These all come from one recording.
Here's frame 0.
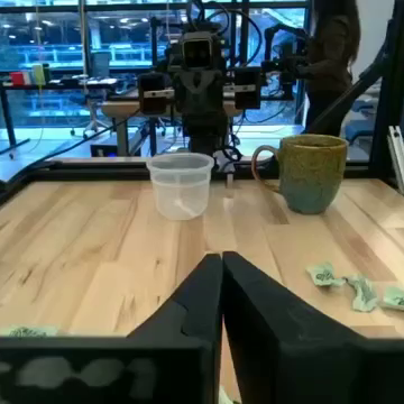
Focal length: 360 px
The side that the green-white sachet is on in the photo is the right.
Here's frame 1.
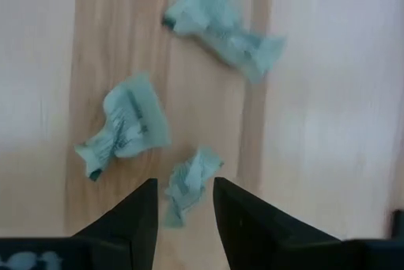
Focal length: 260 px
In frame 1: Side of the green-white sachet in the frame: left.
